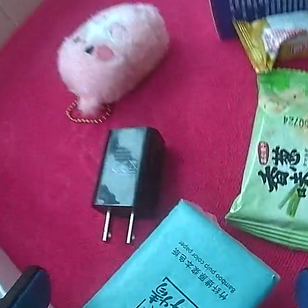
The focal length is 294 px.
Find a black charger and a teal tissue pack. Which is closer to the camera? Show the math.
Black charger: pixel (129, 169), depth: about 13.6 cm
Teal tissue pack: pixel (172, 307), depth: about 10.1 cm
Comparison: 10.1 < 13.6
Answer: teal tissue pack
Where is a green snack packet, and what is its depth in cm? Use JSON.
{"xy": [294, 160], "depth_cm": 12.5}
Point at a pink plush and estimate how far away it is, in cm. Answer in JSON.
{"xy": [113, 48], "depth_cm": 14.9}
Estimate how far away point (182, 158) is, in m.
0.15
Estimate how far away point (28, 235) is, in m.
0.16
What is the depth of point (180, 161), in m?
0.15
